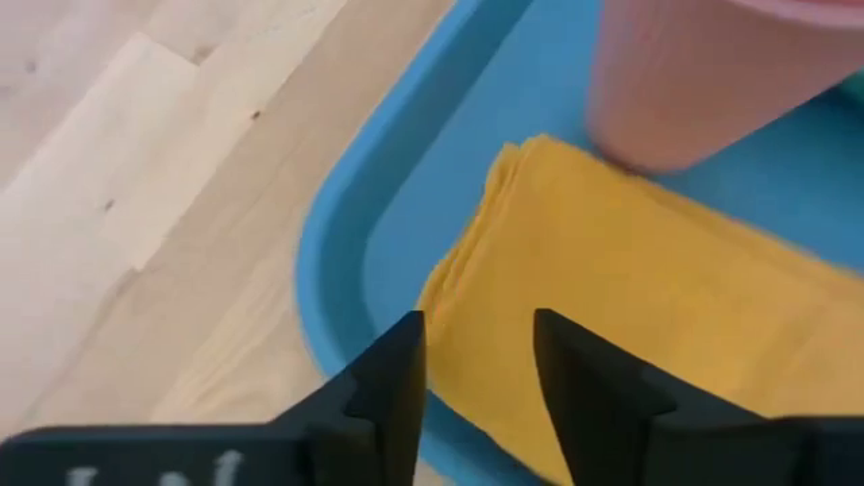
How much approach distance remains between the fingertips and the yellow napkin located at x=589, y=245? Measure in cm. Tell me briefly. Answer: About 7.2cm, forward only.
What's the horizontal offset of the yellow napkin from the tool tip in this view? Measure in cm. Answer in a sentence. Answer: It's 5.3cm to the right.
